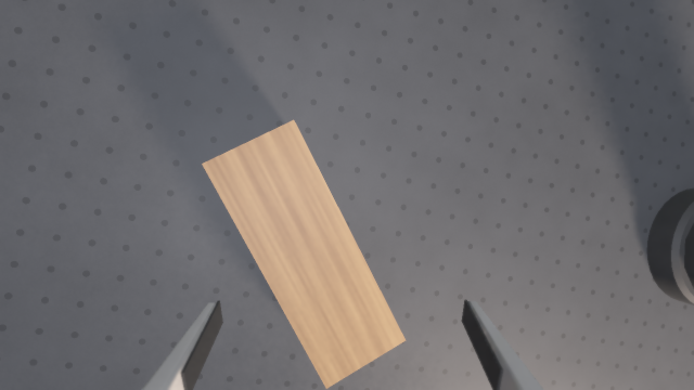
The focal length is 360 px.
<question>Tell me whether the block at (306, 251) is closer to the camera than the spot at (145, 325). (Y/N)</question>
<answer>Y</answer>
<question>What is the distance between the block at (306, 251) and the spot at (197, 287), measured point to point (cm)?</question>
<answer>8.0 cm</answer>
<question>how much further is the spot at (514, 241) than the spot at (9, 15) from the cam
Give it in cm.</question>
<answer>6.3 cm</answer>
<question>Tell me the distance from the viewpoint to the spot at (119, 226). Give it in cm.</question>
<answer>20.1 cm</answer>
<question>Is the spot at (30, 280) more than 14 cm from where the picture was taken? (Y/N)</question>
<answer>Y</answer>
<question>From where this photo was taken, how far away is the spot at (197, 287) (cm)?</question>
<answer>21.1 cm</answer>
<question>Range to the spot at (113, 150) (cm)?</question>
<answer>19.9 cm</answer>
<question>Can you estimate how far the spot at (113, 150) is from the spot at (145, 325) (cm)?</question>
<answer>10.1 cm</answer>
